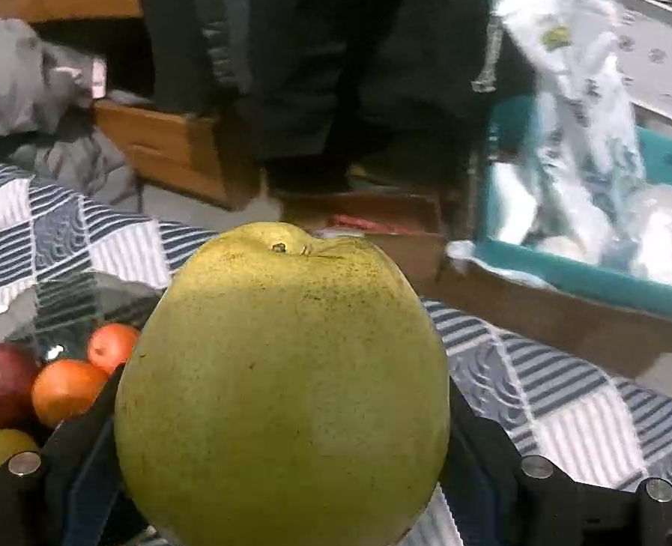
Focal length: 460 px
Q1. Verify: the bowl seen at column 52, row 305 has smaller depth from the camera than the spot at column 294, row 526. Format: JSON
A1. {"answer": false}

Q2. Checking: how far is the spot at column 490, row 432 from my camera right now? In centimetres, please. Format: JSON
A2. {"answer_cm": 9.3}

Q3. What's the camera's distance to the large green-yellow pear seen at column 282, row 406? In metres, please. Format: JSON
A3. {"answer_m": 0.079}

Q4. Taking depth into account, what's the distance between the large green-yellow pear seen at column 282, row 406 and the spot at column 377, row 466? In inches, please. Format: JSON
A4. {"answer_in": 0.9}

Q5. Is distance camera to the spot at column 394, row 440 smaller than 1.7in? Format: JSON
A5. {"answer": false}

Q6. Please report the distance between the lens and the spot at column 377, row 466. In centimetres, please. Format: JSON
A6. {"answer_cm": 8.3}

